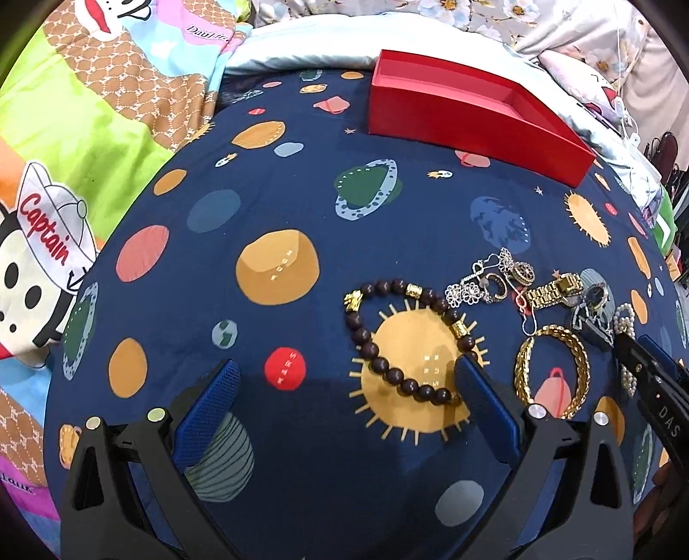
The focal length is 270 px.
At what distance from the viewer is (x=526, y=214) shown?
0.563ft

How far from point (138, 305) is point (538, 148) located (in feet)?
1.14

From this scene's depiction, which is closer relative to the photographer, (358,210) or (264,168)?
(358,210)

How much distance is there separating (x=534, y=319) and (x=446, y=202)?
9.9 cm

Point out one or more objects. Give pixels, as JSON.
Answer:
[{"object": "blanket", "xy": [47, 241]}, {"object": "gold bangle", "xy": [553, 370]}, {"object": "dark bead bracelet", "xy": [400, 340]}]

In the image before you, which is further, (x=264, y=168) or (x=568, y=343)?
(x=264, y=168)

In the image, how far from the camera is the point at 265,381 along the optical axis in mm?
111

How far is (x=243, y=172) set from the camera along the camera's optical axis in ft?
0.61

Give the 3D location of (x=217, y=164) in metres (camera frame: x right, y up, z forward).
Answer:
(-0.110, 0.100, 0.196)

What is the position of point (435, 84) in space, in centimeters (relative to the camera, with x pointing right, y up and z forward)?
(14.6, 31.3, 32.1)

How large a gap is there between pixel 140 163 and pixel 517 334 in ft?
1.31

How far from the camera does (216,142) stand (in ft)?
0.71

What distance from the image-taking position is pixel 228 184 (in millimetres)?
180

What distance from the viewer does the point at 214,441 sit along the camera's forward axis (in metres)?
0.09

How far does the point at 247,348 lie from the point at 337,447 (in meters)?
0.06

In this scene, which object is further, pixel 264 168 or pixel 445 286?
pixel 264 168

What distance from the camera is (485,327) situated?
0.412 ft

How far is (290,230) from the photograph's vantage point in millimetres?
155
